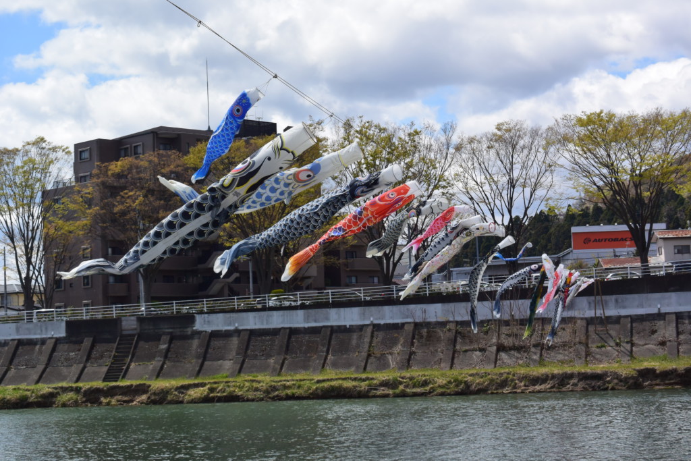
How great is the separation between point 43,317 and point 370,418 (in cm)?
2576

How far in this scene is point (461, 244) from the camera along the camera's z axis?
35.0 metres

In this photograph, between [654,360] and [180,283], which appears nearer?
[654,360]

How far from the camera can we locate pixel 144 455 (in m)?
24.4

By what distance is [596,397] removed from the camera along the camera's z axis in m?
29.2

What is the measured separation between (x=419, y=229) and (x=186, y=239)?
19.1m

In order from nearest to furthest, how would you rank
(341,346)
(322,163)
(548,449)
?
1. (548,449)
2. (322,163)
3. (341,346)

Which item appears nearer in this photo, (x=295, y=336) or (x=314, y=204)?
(x=314, y=204)

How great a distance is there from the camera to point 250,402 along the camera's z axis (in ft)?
114

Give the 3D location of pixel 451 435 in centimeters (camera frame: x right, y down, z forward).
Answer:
(304, 586, 2433)

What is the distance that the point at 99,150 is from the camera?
63.5 meters

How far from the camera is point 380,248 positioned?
3547cm

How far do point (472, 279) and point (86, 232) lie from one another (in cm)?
2744

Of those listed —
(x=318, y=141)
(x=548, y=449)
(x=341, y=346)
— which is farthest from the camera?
(x=318, y=141)

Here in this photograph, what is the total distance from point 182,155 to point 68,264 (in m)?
12.1

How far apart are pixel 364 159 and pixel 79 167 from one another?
27.9m

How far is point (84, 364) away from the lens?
139ft

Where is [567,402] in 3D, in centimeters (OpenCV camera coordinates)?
(745, 577, 2847)

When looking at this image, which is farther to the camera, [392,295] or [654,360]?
[392,295]

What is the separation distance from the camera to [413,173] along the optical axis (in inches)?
1868

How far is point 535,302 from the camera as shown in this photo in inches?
1341

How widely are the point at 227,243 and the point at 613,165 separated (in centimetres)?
2185

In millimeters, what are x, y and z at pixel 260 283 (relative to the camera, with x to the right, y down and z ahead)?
(-4941, 3085, 49156)
